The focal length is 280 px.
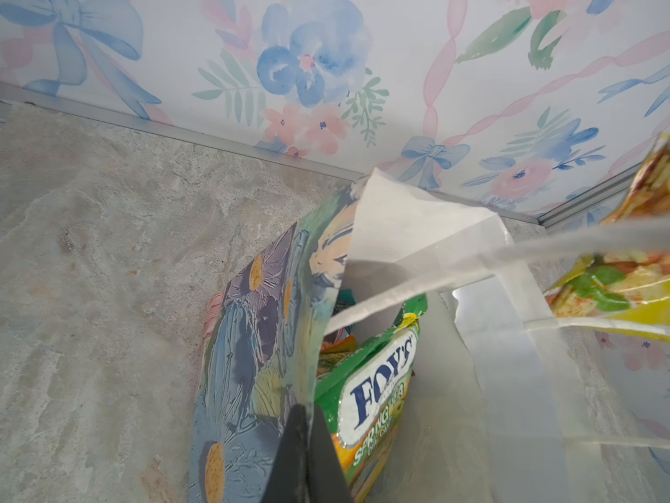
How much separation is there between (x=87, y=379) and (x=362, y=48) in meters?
0.476

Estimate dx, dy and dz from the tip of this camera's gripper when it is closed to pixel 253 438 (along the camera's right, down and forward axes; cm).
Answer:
(-2.9, 3.0, 3.6)

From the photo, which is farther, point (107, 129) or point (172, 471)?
point (107, 129)

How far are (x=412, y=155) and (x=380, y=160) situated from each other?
0.063 meters

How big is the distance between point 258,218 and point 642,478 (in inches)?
33.32

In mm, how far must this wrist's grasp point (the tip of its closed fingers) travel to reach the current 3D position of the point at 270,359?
38

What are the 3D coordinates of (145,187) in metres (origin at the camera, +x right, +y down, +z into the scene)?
(-0.246, -0.078, 0.344)

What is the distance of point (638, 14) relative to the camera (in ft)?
1.394

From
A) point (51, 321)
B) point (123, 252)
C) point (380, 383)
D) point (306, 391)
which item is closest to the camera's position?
point (306, 391)

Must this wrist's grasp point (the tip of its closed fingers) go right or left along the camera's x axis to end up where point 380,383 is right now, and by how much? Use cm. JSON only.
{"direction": "right", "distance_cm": 3.5}

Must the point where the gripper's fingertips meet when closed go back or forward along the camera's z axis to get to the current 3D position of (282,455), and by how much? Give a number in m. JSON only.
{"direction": "back", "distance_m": 0.024}

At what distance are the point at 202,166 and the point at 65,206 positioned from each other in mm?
167

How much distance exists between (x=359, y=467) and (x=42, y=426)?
0.275m

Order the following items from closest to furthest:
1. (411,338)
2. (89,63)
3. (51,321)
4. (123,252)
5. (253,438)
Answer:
(253,438), (411,338), (51,321), (123,252), (89,63)

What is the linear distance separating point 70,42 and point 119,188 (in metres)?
0.165

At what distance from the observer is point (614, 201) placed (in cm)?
76.3

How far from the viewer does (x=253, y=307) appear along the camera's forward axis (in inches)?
6.19

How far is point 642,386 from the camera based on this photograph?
677mm

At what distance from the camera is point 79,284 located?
0.886ft

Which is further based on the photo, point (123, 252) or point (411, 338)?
point (123, 252)

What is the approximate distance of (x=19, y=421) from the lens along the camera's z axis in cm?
21.1

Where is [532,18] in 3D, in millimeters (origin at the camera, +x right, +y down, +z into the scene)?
(255, -283, 400)

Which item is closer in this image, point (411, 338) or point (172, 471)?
point (411, 338)

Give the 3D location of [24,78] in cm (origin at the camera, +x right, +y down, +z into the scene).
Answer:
(-39.6, -20.7, 32.7)

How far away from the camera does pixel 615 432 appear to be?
604 millimetres

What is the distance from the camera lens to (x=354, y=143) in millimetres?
520

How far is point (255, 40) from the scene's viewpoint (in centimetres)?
34.9
